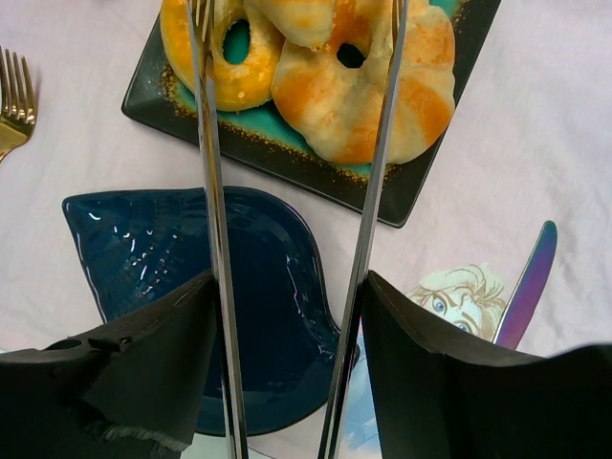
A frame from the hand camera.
Checking: how far is the point at (292, 277) from my camera right now in cm? Tell me briefly. 24.6 cm from the camera.
Need to know if the point at (184, 262) is further from the camera than the point at (338, 120). yes
Need depth of the point at (40, 54) from the camera. Measure in cm. Tell me briefly. About 26.9 cm from the camera.
Which is nearer in depth, the point at (99, 416) or the point at (515, 123)? Answer in a sentence. Pretty sure it's the point at (99, 416).
Find the depth of the point at (251, 296). Measure in cm. Answer in a sentence. It's 25.4 cm away.
